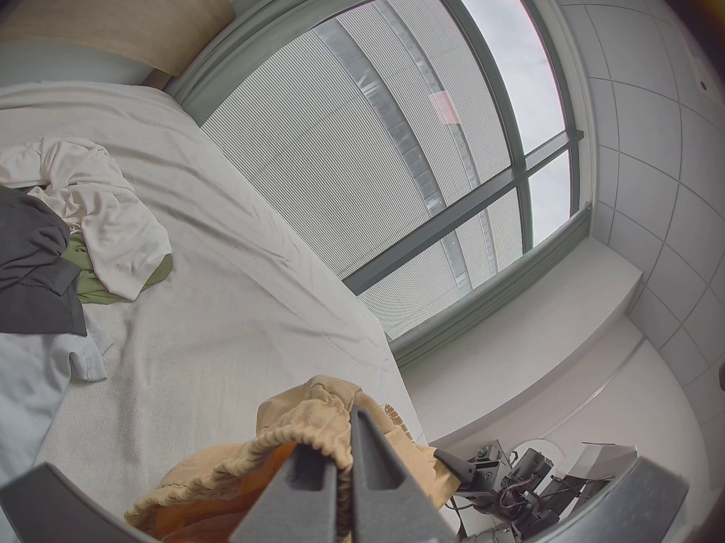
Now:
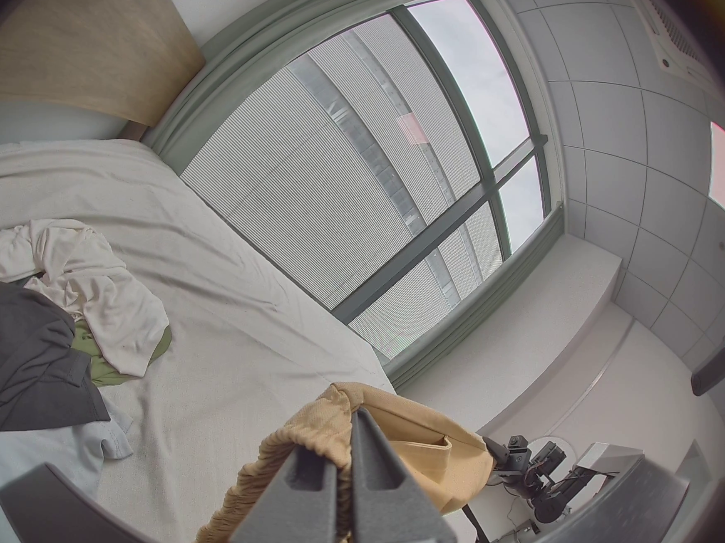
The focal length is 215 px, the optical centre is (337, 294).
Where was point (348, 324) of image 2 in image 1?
[357, 295]
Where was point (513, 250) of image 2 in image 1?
[535, 244]
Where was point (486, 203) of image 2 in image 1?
[513, 190]
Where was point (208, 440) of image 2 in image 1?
[195, 377]
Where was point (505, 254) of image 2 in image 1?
[526, 246]
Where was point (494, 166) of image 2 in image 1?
[526, 153]
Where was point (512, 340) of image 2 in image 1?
[520, 336]
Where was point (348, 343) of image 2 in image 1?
[357, 312]
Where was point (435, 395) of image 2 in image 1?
[435, 380]
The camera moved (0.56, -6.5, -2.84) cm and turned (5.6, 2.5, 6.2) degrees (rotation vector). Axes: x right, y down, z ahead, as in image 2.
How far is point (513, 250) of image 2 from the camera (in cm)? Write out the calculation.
Same point in image 1: (535, 244)
Lens distortion: too large to triangulate
Depth ≈ 177.0 cm
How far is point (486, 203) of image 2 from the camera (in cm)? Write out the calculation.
Same point in image 1: (513, 190)
Lens distortion: too large to triangulate
Depth ≈ 143.8 cm
